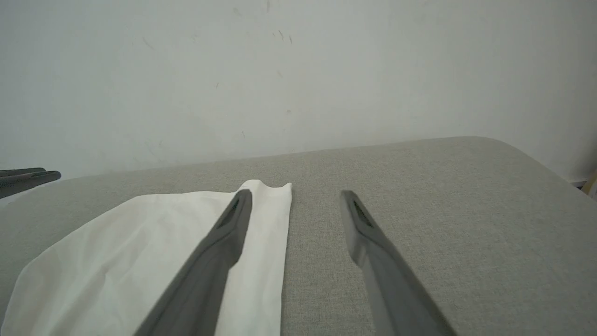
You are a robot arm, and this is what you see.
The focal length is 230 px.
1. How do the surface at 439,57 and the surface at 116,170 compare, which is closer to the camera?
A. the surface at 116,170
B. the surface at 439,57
B
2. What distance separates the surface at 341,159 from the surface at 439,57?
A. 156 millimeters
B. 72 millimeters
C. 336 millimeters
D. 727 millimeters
C
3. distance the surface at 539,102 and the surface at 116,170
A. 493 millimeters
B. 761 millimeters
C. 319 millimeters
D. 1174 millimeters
D
